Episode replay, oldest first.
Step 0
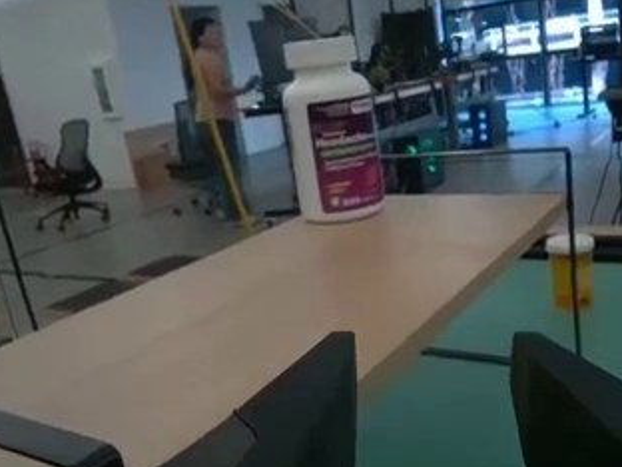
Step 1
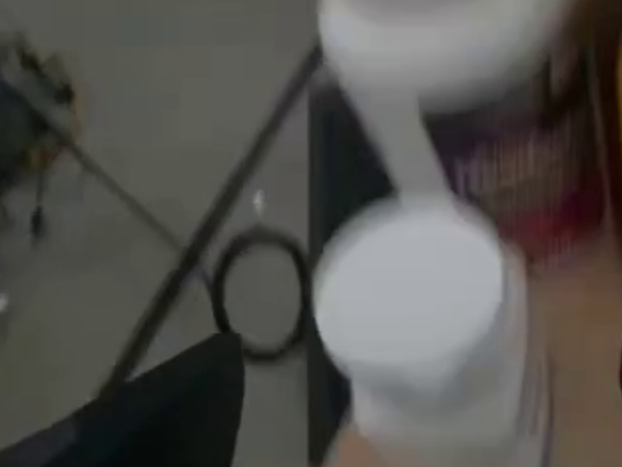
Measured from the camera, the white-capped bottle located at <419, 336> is 0.11 metres away.
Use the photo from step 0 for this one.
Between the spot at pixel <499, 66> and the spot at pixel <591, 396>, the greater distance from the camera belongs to the spot at pixel <499, 66>.
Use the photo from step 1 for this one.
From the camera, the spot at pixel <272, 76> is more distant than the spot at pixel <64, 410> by 0.40 metres.
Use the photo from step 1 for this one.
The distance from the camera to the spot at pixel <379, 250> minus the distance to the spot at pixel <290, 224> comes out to -1.43 metres.
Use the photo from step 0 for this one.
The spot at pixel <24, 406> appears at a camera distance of 0.26 metres.
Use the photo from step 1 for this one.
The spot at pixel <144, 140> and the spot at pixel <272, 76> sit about 0.43 metres from each other.
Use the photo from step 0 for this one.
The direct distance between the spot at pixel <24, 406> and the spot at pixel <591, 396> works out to 0.24 metres.
